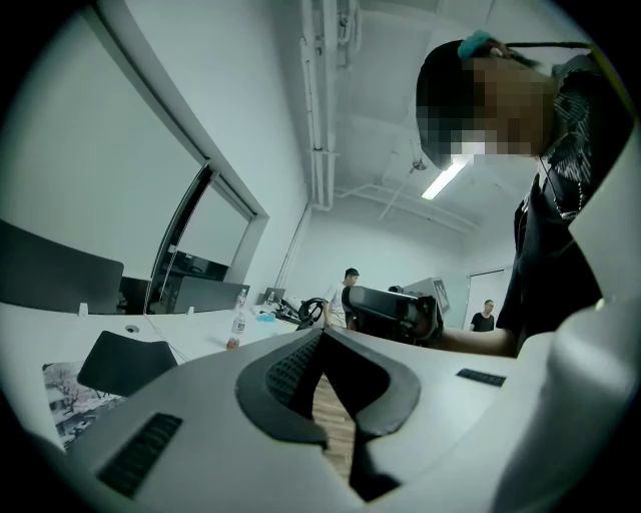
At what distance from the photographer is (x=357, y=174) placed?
2703 mm

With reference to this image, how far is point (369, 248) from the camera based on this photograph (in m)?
2.776

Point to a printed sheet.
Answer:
(69, 400)

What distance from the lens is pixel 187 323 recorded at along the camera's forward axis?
25.19 inches

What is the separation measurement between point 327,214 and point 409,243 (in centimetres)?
175.6

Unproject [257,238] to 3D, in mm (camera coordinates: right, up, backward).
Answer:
(-653, 181, -1492)

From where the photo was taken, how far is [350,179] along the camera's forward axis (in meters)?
2.884

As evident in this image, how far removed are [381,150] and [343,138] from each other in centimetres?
63.3

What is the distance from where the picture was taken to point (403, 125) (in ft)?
4.953

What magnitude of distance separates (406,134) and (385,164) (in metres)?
0.665

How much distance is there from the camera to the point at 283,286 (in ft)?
8.245

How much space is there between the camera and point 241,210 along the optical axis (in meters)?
1.358

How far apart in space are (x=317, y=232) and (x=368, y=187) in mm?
1421

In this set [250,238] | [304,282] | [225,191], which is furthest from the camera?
[304,282]

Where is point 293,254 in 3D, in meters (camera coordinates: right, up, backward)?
(-0.479, 0.026, -2.637)

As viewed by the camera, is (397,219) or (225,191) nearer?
(225,191)

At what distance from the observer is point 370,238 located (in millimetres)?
2823

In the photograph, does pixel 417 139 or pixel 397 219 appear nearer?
pixel 417 139
